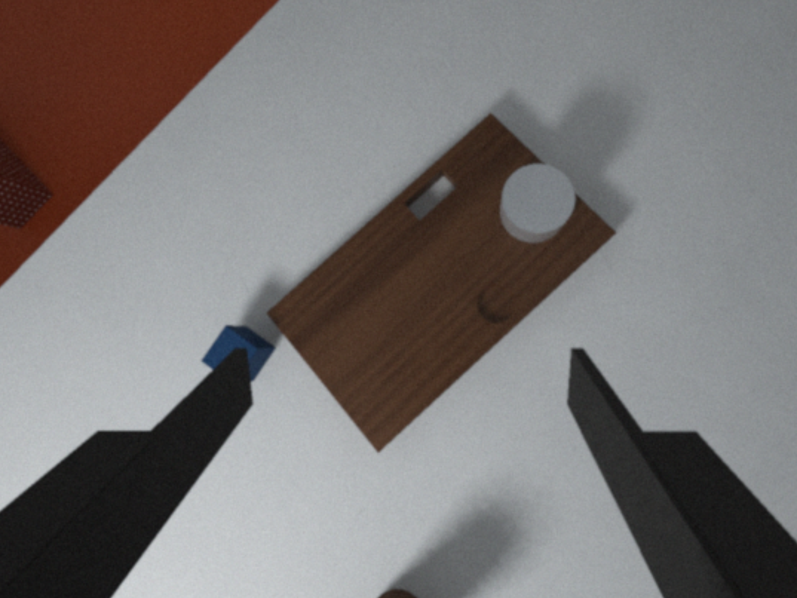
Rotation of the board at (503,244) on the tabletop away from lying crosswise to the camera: 41 degrees
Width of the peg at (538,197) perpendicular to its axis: 46 mm
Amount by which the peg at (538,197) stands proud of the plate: 29 mm
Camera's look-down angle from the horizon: 79 degrees
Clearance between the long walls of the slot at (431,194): 18 mm
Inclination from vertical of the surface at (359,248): 90 degrees
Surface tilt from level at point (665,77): 0 degrees
